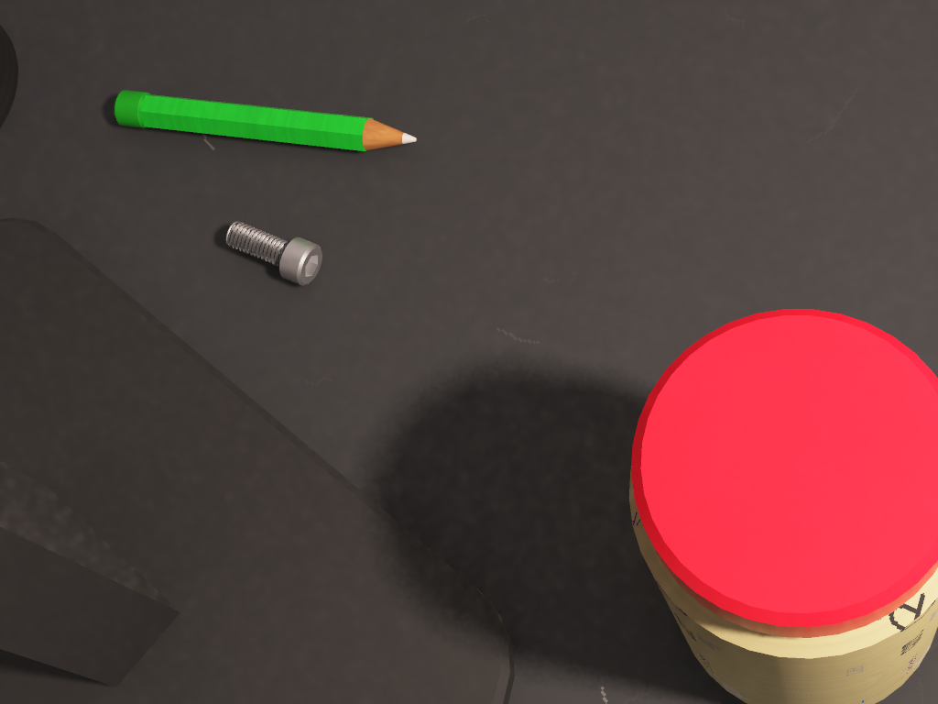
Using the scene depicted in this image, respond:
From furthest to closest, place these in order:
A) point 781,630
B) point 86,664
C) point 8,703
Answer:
point 8,703, point 86,664, point 781,630

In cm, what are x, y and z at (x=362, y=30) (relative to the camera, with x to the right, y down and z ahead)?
(-3.2, -9.7, 46.7)

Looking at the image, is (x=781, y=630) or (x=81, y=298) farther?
(x=81, y=298)

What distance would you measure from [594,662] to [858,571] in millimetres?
134

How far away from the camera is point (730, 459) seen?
0.907ft

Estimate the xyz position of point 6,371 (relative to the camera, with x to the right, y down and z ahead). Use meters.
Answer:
(-0.132, 0.006, 0.442)

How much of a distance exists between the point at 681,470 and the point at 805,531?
0.02m

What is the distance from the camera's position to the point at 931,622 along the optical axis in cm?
30.7

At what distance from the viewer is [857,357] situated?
278 millimetres

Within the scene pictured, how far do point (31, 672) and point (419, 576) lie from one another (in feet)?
0.35

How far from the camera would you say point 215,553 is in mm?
409

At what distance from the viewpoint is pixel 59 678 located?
0.41m

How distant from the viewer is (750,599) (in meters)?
0.27

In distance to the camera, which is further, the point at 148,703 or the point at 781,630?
the point at 148,703

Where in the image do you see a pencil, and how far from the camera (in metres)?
(255, 122), 0.452 metres

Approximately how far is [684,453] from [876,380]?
0.04m

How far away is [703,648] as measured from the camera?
32.2cm

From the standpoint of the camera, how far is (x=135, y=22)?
1.596 feet
